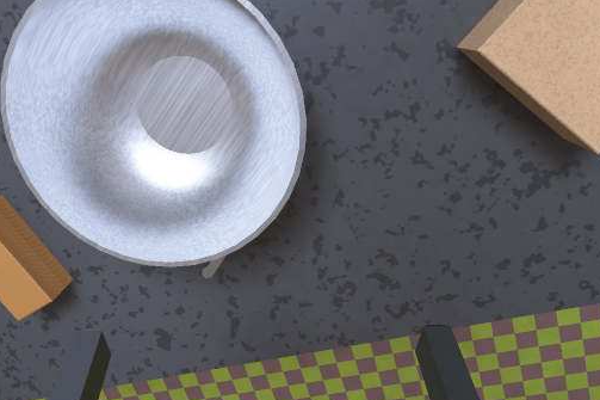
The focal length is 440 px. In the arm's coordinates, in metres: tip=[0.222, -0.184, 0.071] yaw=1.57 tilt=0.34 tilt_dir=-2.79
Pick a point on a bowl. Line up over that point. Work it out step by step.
Bowl: pixel (153, 111)
Going straight down, the gripper lands at: (286, 197)
Gap right in the image: about -0.089 m
Gap up in the image: about 0.032 m
Image right, in the arm's axes = (cos(yaw), sin(yaw)) = (cos(1.57), sin(1.57)) = (0.001, 1.000)
Image up, in the arm's axes = (-sin(yaw), cos(yaw)) = (-1.000, 0.001)
Move = gap right * image right + gap up * image up = -0.089 * (0.001, 1.000) + 0.032 * (-1.000, 0.001) = (-0.032, -0.089) m
Target = tip + move = (0.222, -0.184) + (-0.032, -0.089) = (0.190, -0.273) m
Length of the move = sqrt((-0.032)^2 + (-0.089)^2) = 0.095 m
Already lined up (within 0.02 m)? 0.095 >= 0.02, so no
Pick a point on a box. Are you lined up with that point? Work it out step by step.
Box: pixel (571, 37)
Going straight down, the gripper lands at: (286, 197)
Gap right in the image: about 0.135 m
Gap up in the image: about 0.075 m
Image right, in the arm's axes = (cos(yaw), sin(yaw)) = (cos(1.57), sin(1.57)) = (0.001, 1.000)
Image up, in the arm's axes = (-sin(yaw), cos(yaw)) = (-1.000, 0.001)
Move = gap right * image right + gap up * image up = 0.135 * (0.001, 1.000) + 0.075 * (-1.000, 0.001) = (-0.075, 0.135) m
Target = tip + move = (0.222, -0.184) + (-0.075, 0.135) = (0.147, -0.049) m
Length of the move = sqrt((-0.075)^2 + 0.135^2) = 0.154 m
Lined up (within 0.02 m)? 0.154 >= 0.02, so no
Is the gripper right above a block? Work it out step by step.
Block: pixel (7, 257)
Going straight down, the gripper lands at: (286, 197)
Gap right in the image: about -0.190 m
Gap up in the image: about -0.064 m
Image right, in the arm's axes = (cos(yaw), sin(yaw)) = (cos(1.57), sin(1.57)) = (0.001, 1.000)
Image up, in the arm's axes = (-sin(yaw), cos(yaw)) = (-1.000, 0.001)
Move = gap right * image right + gap up * image up = -0.190 * (0.001, 1.000) + (-0.064) * (-1.000, 0.001) = (0.064, -0.190) m
Target = tip + move = (0.222, -0.184) + (0.064, -0.190) = (0.286, -0.374) m
Length of the move = sqrt(0.064^2 + (-0.190)^2) = 0.200 m
Lined up (within 0.02 m)? 0.200 >= 0.02, so no
